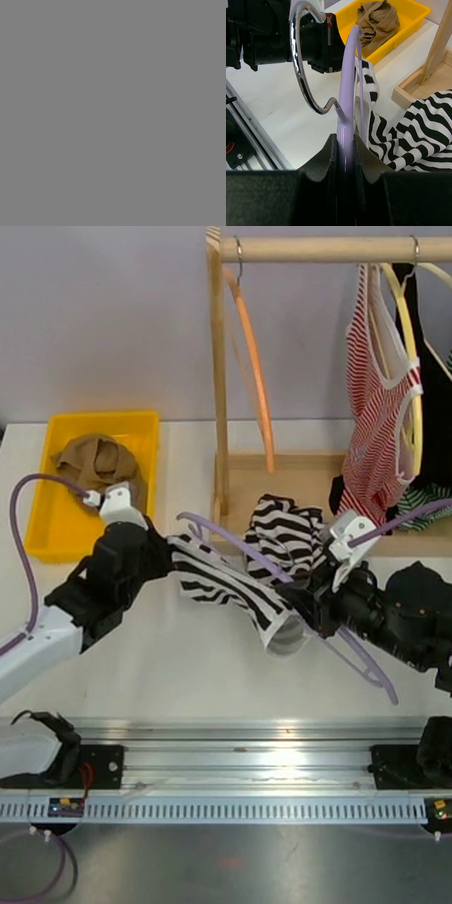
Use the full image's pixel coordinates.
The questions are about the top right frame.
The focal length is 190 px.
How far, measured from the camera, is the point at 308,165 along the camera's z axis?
0.284 feet

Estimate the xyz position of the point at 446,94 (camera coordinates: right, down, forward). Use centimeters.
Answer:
(25.7, -4.3, 42.8)

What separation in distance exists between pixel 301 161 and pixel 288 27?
32.2 cm

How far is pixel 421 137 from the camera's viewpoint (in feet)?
1.348

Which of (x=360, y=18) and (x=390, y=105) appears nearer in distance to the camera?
(x=390, y=105)

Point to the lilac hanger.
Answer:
[348,71]

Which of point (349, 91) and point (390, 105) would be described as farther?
point (390, 105)

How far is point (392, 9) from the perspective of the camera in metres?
0.586

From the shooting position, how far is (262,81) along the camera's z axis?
2.036ft

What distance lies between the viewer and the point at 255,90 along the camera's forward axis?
606mm

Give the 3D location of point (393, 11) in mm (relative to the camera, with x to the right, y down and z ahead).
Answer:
(178, -329, 589)

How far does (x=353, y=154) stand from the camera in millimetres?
115

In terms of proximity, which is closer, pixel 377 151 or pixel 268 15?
pixel 268 15

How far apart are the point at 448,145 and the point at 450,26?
0.254 m

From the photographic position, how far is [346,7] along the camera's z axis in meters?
0.670

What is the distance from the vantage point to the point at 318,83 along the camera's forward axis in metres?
0.590

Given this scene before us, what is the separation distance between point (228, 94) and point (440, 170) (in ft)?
2.126

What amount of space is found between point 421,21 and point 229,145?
720mm
